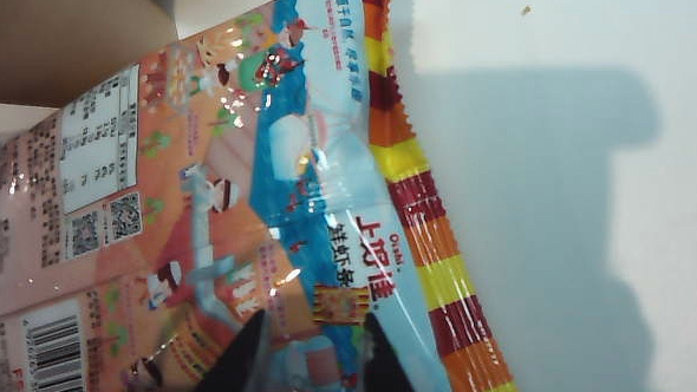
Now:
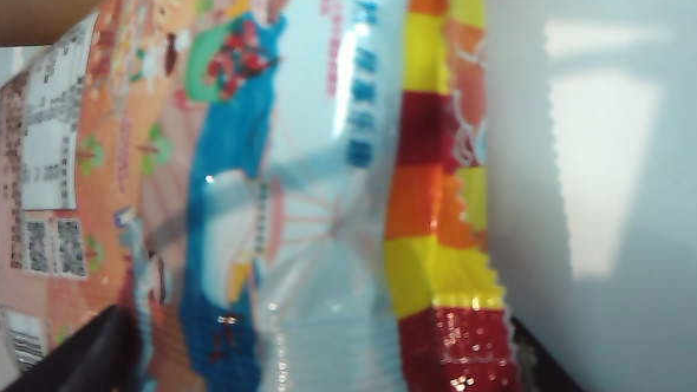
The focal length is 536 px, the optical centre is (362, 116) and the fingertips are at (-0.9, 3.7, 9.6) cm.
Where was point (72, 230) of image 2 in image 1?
[129, 202]
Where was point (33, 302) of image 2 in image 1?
[74, 282]
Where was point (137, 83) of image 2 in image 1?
[197, 94]
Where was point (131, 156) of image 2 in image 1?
[201, 131]
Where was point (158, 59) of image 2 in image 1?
[213, 78]
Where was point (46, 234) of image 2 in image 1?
[99, 218]
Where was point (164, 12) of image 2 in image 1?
[210, 54]
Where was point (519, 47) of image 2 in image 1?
[401, 73]
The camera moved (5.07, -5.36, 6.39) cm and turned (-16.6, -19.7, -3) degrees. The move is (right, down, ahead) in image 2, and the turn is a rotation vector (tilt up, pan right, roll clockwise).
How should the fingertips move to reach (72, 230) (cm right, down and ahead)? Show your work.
Same point in image 1: (129, 202)
Lens distortion: small
Without the rotation = (129, 202) rotated by (16.6, 19.7, 3) degrees = (328, 37)
Shift in x = 328 - 72 = 256 px
Pixels from centre = 328 - 362 = -34 px
Depth = (focal length · move right - pixels from centre · move ahead) / shift = (536 · 5.07 - (-34) · 6.39) / 256 = (2717.52 - (-217.26)) / 256 = 2934.78 / 256 = 11.5 cm
Right of the camera = (x - centre x) · depth / focal length = (72 - 362) · 11.5 / 536 = -6.2 cm
Down from the camera = (y - centre y) · depth / focal length = (230 - 116) · 11.5 / 536 = 2.4 cm
From the fingertips = (right, down, depth) - fingertips = (-6.2, 2.4, 11.5) - (-0.9, 3.7, 9.6) = (-5.3, -1.3, 1.9) cm
Between the fingers? no
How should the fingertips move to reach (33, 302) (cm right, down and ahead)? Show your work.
Same point in image 1: (74, 282)
Lens distortion: small
Without the rotation = (74, 282) rotated by (16.6, 19.7, 3) degrees = (286, 103)
Shift in x = 286 - 33 = 253 px
Pixels from centre = 286 - 362 = -76 px
Depth = (focal length · move right - pixels from centre · move ahead) / shift = (536 · 5.07 - (-76) · 6.39) / 253 = (2717.52 - (-485.64)) / 253 = 3203.16 / 253 = 12.7 cm
Right of the camera = (x - centre x) · depth / focal length = (33 - 362) · 12.7 / 536 = -7.8 cm
Down from the camera = (y - centre y) · depth / focal length = (302 - 116) · 12.7 / 536 = 4.4 cm
From the fingertips = (right, down, depth) - fingertips = (-7.8, 4.4, 12.7) - (-0.9, 3.7, 9.6) = (-6.9, 0.7, 3.1) cm
Between the fingers? no
